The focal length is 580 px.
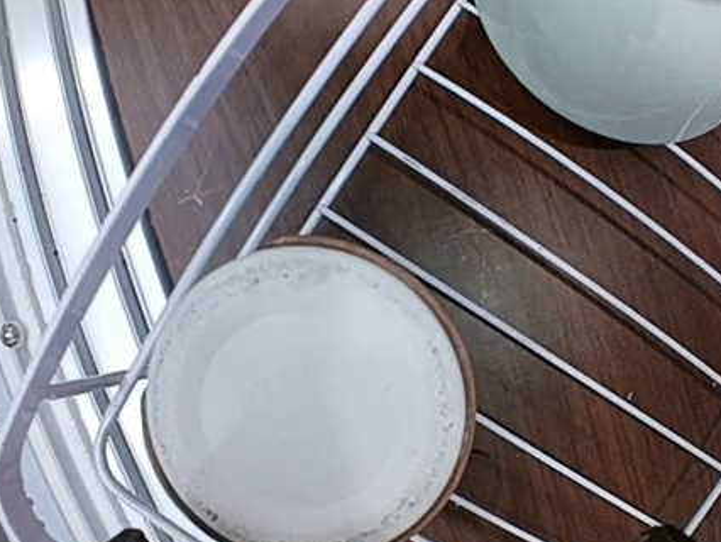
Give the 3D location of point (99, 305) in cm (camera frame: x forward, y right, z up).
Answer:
(21.3, -10.4, -1.4)

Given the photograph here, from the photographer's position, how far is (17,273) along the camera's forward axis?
0.692ft

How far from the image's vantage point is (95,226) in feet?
0.695

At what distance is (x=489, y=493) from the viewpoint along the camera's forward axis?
0.212 metres

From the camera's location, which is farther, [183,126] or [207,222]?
[207,222]

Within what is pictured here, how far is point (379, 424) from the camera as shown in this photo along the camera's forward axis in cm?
10.4

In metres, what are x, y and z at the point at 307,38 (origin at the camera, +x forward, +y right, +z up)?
(0.209, -0.021, 0.090)

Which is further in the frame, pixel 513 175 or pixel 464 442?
pixel 513 175

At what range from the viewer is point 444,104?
0.683 feet

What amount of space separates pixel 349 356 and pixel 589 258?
0.457 feet

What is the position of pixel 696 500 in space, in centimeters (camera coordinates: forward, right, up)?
(21.1, 14.8, -10.3)

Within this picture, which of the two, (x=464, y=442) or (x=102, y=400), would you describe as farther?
(x=102, y=400)

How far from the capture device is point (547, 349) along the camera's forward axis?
20.9 centimetres

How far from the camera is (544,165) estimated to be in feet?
0.683

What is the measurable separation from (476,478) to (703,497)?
0.356ft

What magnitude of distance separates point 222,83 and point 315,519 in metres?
0.084

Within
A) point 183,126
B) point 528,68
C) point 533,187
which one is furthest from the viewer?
point 533,187

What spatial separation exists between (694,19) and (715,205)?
0.336ft

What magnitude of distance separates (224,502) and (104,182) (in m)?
0.153

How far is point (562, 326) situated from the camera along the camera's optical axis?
0.689 ft

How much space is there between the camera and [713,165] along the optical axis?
0.207 m

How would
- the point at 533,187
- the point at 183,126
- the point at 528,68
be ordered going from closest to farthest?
the point at 183,126 < the point at 528,68 < the point at 533,187

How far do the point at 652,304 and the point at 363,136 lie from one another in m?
0.131
